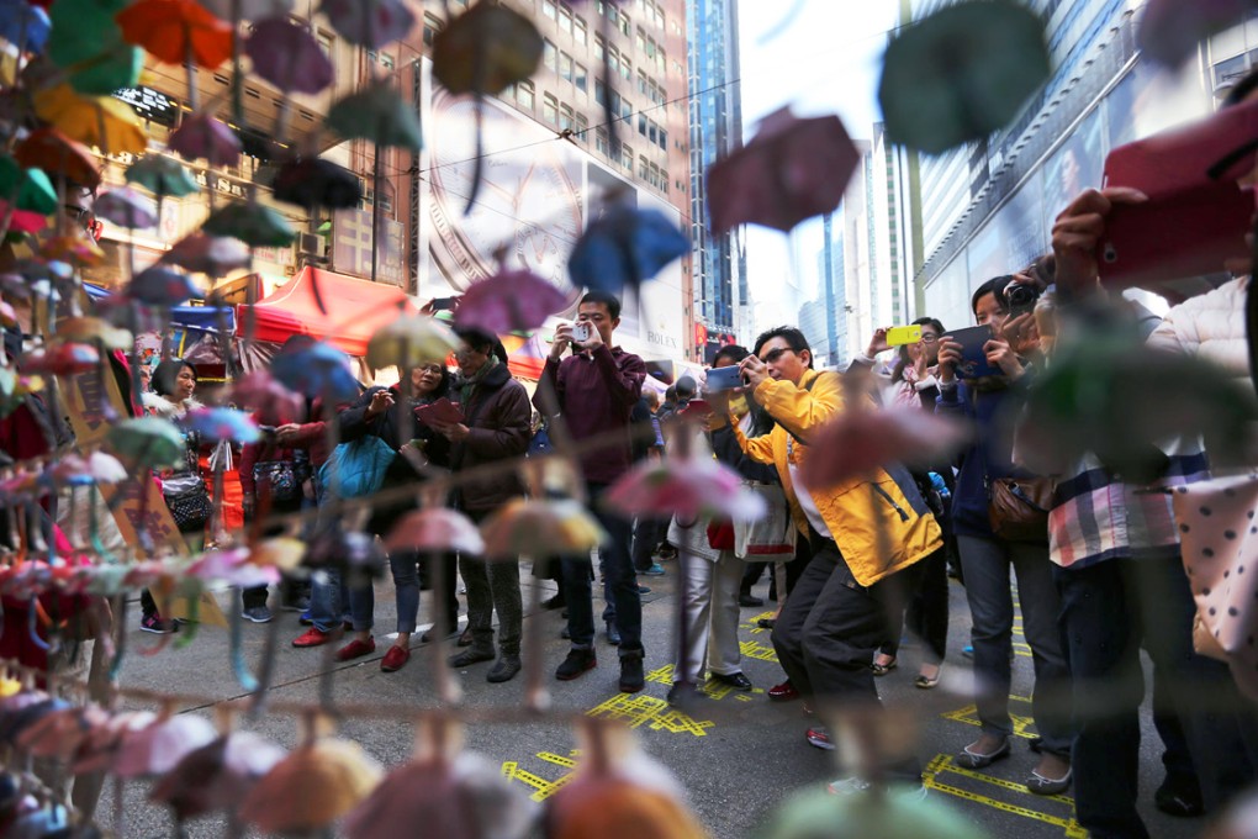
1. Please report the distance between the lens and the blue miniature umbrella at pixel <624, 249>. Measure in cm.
Approx. 68.2 centimetres.
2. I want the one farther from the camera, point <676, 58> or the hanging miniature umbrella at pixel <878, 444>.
Point <676, 58>.
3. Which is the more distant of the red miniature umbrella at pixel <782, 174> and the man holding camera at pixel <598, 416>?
The man holding camera.
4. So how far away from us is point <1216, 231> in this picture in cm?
Approx. 73.1 centimetres.
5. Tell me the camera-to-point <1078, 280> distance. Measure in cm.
Approx. 76.2 centimetres.
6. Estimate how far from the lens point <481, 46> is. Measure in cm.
Approx. 66.5 centimetres.
